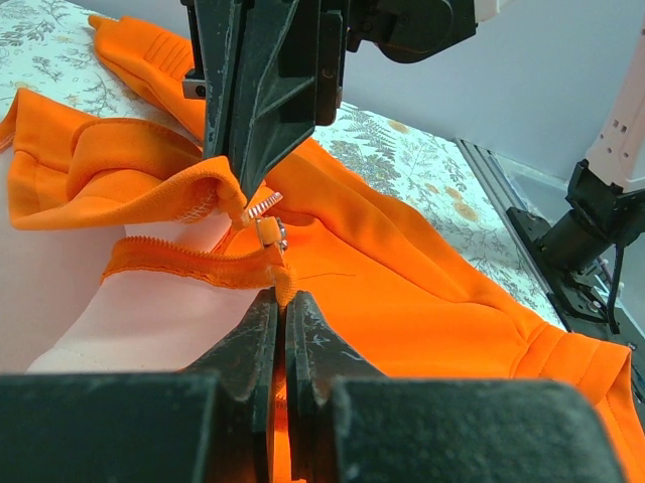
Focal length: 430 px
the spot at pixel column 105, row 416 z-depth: 3.0 centimeters
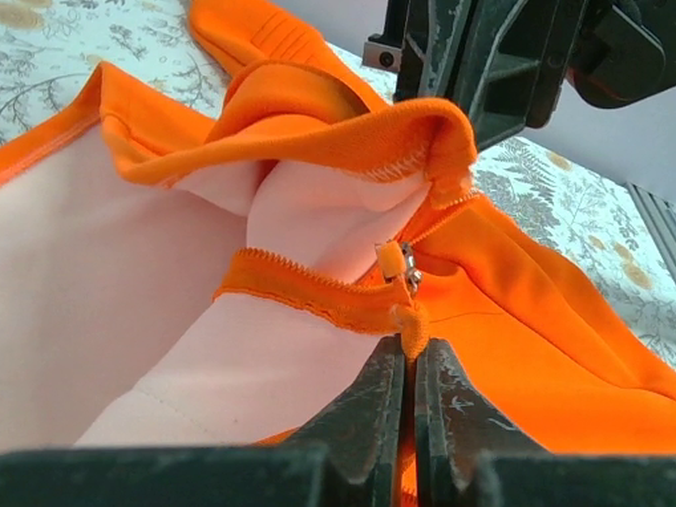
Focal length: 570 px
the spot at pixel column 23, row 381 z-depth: 26.6 centimeters
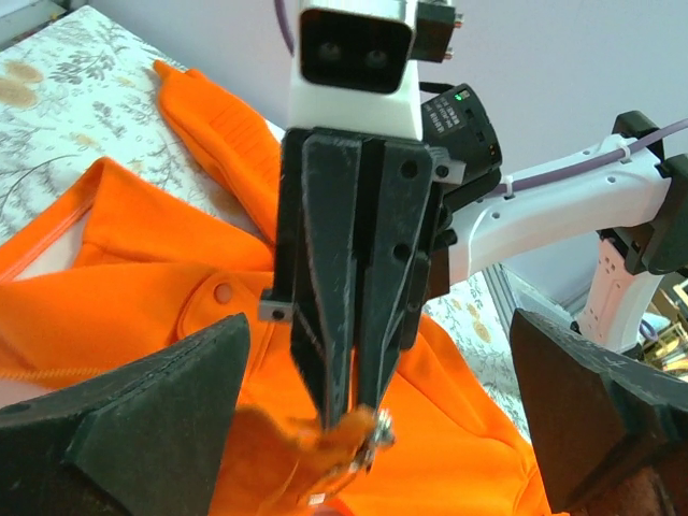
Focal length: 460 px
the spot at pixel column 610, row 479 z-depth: 7.9 centimeters
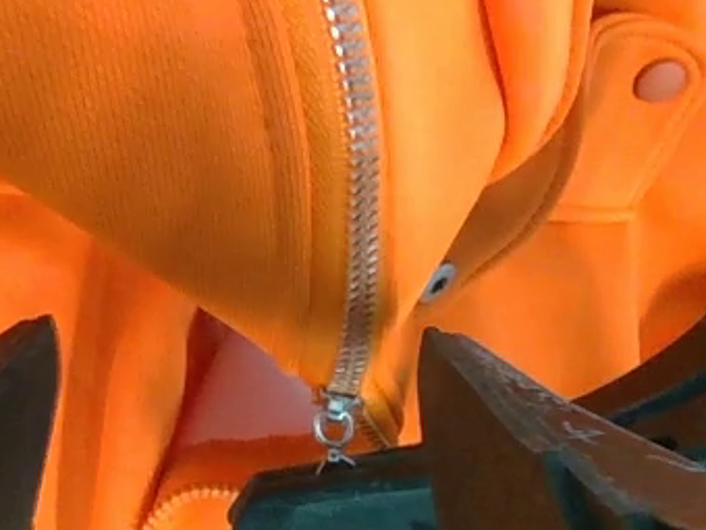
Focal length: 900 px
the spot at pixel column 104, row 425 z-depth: 21.6 centimeters
